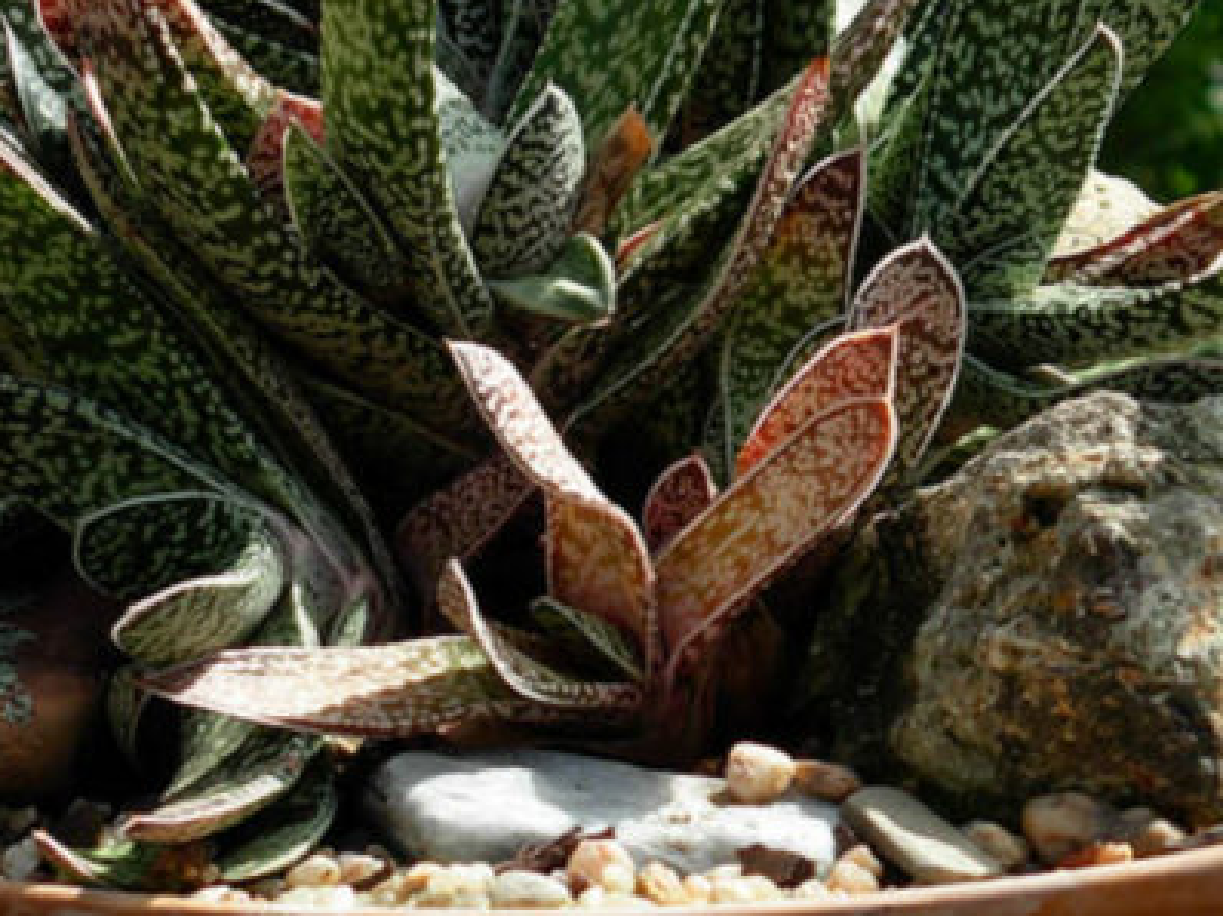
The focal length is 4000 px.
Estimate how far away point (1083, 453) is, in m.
0.732
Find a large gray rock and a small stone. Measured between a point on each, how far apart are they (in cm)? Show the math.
Large gray rock: pixel (1166, 622), depth ≈ 70.9 cm
Small stone: pixel (570, 806), depth ≈ 71.6 cm
Offset across the image ≈ 11.1 cm
Depth offset = 71.6 - 70.9 = 0.7 cm
Distance = √(offset across the image² + depth offset²) = √(11.1² + 0.7²) = 11.1 cm
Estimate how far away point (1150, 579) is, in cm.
71.3
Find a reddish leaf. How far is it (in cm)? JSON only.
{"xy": [573, 502], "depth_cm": 71.6}
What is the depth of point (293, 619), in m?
0.741
